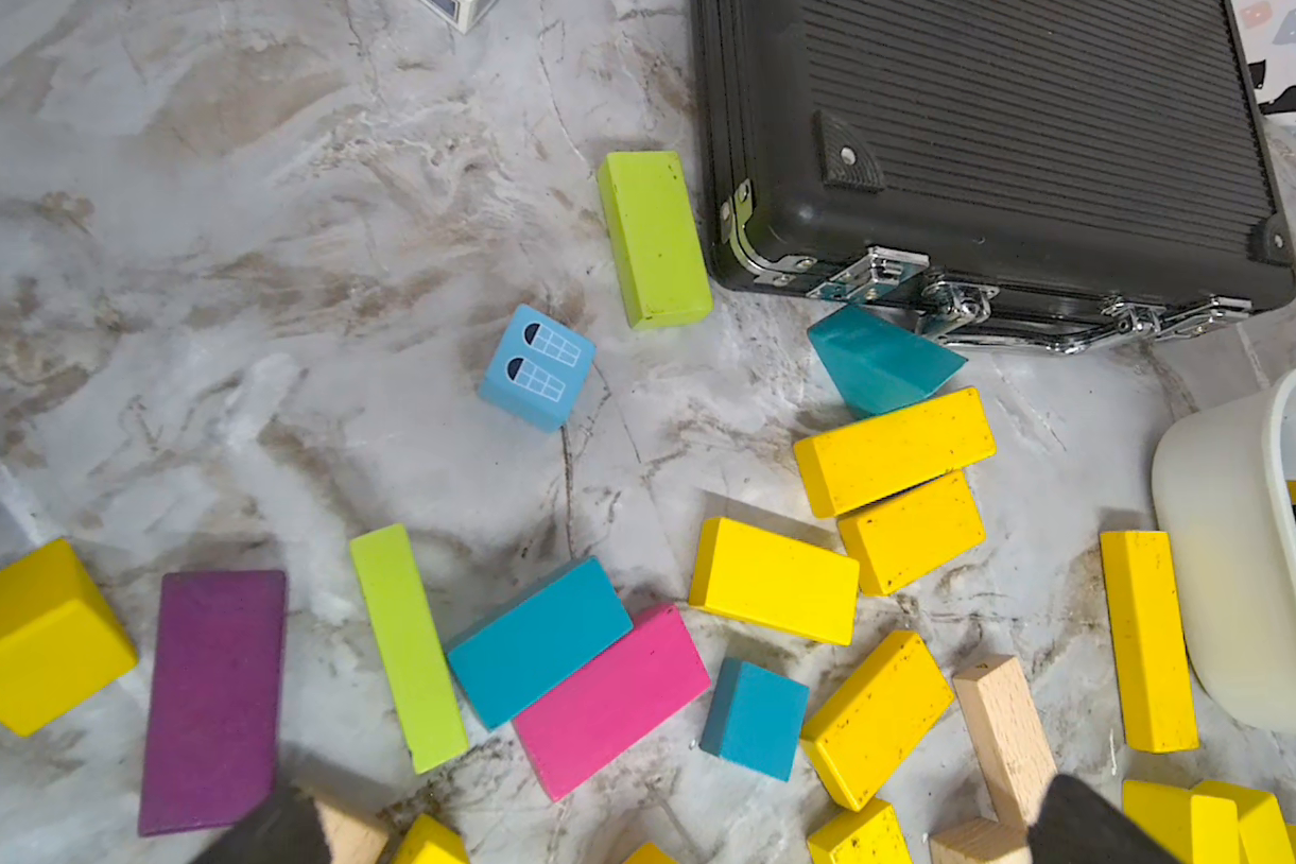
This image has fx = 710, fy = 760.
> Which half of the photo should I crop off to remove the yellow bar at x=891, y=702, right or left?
right
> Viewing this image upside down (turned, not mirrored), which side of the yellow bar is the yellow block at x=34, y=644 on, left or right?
right
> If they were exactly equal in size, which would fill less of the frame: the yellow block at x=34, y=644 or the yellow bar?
the yellow bar
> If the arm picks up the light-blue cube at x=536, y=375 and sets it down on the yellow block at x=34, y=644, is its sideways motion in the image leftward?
yes
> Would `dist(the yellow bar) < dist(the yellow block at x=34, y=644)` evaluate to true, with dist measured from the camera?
no
